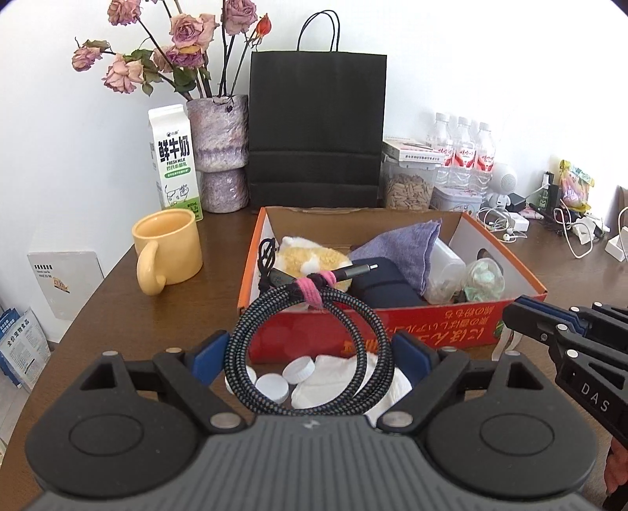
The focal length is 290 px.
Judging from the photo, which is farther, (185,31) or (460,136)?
(460,136)

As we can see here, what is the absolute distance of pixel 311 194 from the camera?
0.566 meters

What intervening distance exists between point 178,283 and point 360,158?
388mm

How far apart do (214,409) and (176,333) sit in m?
0.270

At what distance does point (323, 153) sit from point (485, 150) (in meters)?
0.403

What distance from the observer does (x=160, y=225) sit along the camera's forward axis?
0.398m

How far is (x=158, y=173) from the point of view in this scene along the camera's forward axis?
461mm

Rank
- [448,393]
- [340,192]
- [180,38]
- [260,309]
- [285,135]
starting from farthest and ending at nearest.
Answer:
[340,192] → [285,135] → [180,38] → [260,309] → [448,393]

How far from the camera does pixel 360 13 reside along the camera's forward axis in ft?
1.497

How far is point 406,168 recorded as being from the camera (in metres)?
0.521

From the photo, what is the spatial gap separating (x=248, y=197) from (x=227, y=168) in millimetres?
97

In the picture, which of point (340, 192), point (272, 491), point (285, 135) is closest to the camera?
point (272, 491)

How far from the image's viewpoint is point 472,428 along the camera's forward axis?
0.050 metres

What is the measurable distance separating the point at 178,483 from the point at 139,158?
768 mm

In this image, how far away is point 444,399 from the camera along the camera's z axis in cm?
6.8

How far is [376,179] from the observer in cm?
54.8

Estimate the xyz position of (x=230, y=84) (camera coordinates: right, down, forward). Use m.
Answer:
(-0.174, -0.377, 0.521)

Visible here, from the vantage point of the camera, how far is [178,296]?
351mm

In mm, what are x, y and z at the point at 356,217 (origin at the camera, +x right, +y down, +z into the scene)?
(66, -67, 432)

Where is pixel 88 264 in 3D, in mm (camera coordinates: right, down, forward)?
(-734, 5, 760)

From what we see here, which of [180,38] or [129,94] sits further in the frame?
[129,94]

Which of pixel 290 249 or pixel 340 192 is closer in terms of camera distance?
pixel 290 249

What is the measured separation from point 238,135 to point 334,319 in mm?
427
